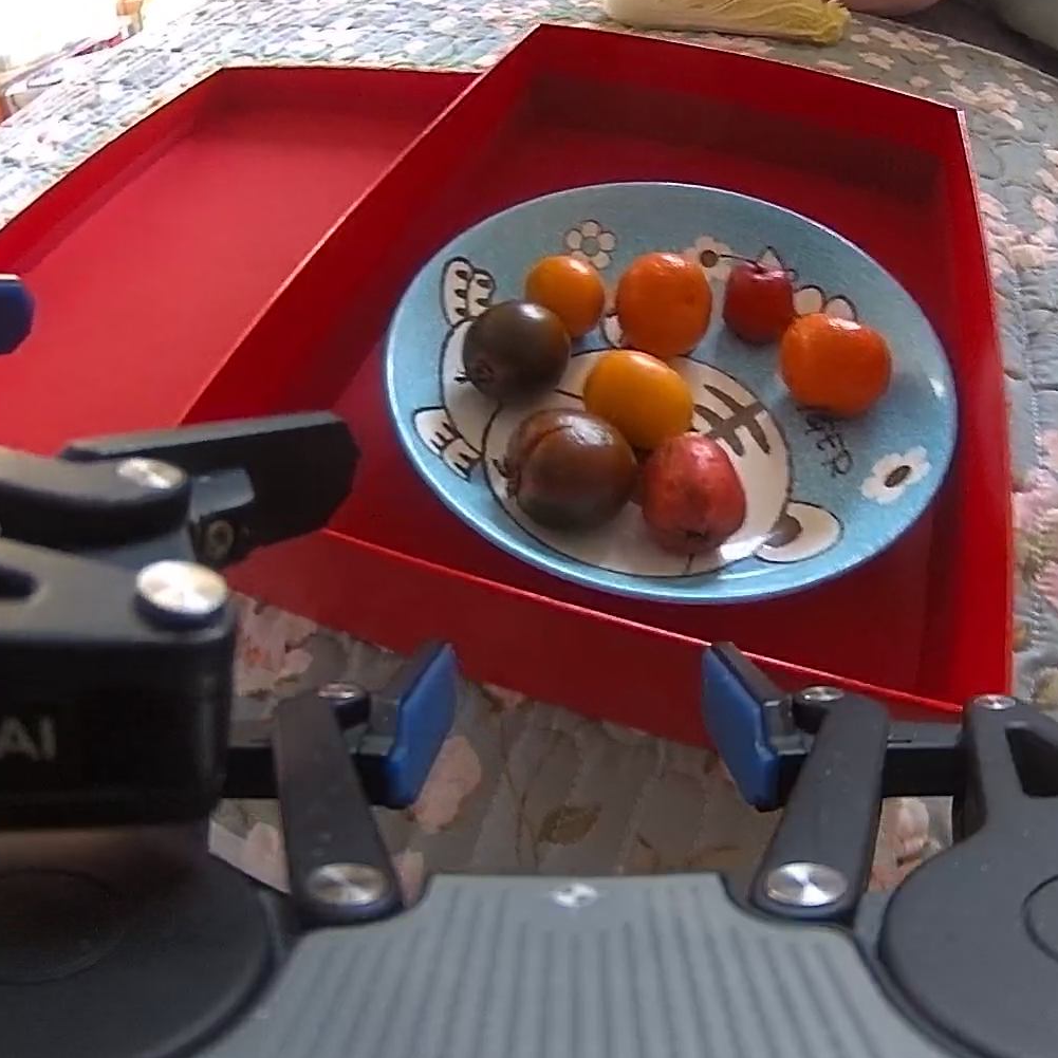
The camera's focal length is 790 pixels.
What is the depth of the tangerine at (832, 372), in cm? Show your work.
Real size ≈ 3.3 cm
Opposite edges: (823, 409), (846, 319)
Size in pixels = √((846 - 823)² + (409 - 319)²) = 93 px
Depth = focal length · real size / size in pixels = 790 · 3.3 / 93 = 28.0 cm
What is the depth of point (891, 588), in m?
0.247
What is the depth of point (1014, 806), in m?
0.062
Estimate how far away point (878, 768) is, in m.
0.076
